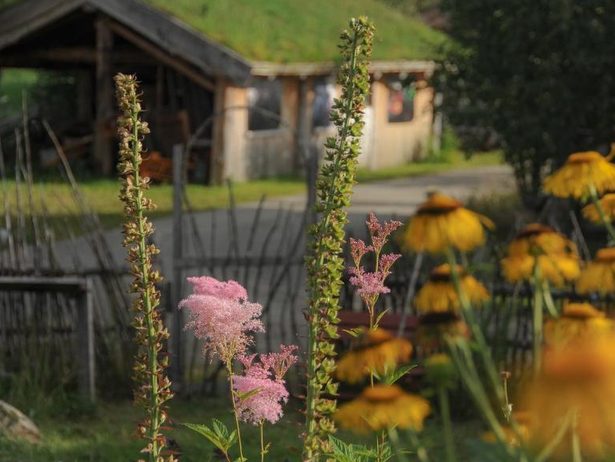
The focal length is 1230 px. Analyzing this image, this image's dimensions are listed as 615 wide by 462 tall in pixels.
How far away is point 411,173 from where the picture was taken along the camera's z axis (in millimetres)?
24114

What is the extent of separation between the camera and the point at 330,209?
7.87ft

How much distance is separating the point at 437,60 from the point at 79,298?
28.4ft

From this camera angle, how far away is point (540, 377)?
1.19 meters

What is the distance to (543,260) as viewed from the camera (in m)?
1.83

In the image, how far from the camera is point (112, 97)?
68.5ft

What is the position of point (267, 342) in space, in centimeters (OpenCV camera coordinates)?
(-24, 66, 734)

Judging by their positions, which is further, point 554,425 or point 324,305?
point 324,305

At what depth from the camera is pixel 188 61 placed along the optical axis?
64.1 feet

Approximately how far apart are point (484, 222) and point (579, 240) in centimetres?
555

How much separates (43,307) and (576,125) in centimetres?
736

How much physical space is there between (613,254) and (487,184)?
20183 mm

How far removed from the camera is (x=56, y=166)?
2051 cm

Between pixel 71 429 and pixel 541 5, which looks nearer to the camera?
pixel 71 429

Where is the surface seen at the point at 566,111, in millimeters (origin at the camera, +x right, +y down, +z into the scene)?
(2643, -1224, 12462)

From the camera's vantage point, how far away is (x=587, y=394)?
1.10 m

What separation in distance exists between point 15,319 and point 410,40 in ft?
63.9

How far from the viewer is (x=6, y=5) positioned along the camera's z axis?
19.5 meters

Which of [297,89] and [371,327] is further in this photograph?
[297,89]

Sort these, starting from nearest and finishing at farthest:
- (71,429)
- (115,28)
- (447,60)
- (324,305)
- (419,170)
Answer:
(324,305) → (71,429) → (447,60) → (115,28) → (419,170)

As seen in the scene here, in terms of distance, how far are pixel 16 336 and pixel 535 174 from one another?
8.63m

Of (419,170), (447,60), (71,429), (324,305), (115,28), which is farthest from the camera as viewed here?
(419,170)

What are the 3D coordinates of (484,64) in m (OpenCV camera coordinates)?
(1.94, -1.82, 13.33)
